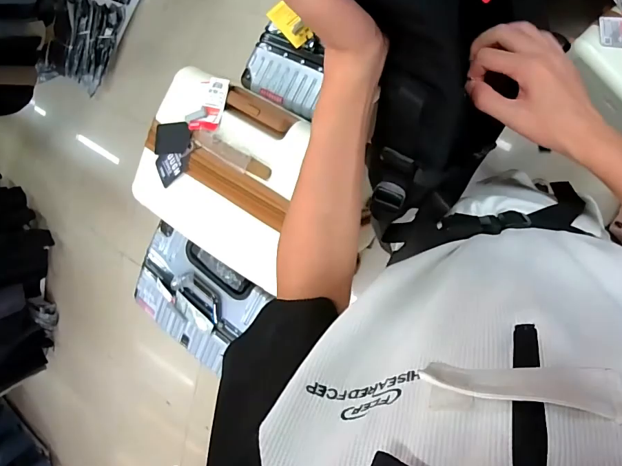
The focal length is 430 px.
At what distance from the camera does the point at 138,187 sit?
970 millimetres

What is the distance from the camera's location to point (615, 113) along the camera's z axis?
82.8cm

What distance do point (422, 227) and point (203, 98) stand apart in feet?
1.959

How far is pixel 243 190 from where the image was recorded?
811mm

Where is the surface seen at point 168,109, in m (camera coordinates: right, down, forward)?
(-0.326, -0.269, 0.870)

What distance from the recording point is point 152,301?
110.4 cm

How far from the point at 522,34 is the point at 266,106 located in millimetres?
567

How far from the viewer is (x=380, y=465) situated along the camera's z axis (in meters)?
0.170

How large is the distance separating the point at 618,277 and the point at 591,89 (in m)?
0.834

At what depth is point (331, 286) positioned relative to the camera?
371mm

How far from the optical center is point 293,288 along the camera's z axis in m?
0.365

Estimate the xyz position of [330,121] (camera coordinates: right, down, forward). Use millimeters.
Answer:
(11, -81, 303)

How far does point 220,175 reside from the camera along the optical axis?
0.820m

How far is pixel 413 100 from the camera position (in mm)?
312

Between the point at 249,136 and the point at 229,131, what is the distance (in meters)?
0.046

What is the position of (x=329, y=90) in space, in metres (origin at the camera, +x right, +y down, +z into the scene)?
(0.009, -0.101, 0.293)
